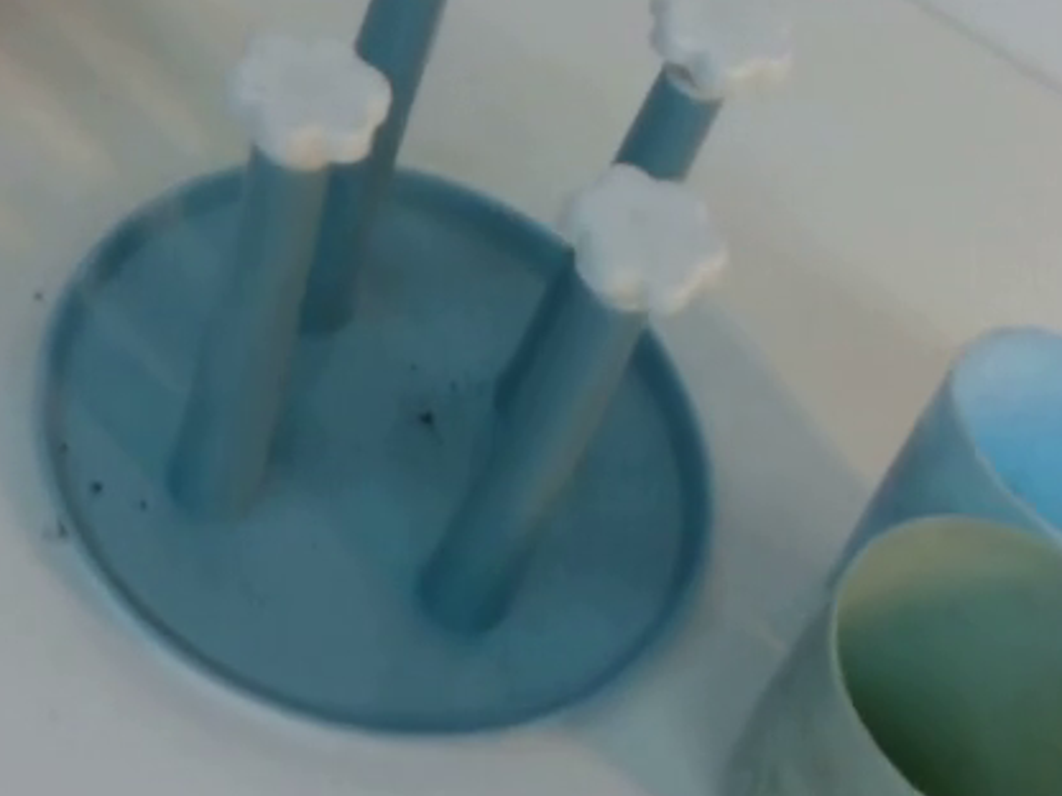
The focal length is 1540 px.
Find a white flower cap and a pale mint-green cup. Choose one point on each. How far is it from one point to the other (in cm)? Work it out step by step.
White flower cap: at (310, 103), depth ≈ 28.8 cm
Pale mint-green cup: at (968, 674), depth ≈ 38.2 cm
Difference in the image plane ≈ 19.5 cm
Depth difference = 38.2 − 28.8 = 9.4 cm
Distance = √(difference in the image plane² + depth difference²) = √(19.5² + 9.4²) = 21.6 cm
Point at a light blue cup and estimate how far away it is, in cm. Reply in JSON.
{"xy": [1042, 434], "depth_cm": 39.6}
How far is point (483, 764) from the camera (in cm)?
38.5
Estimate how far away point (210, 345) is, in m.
0.350
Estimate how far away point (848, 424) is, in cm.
48.2
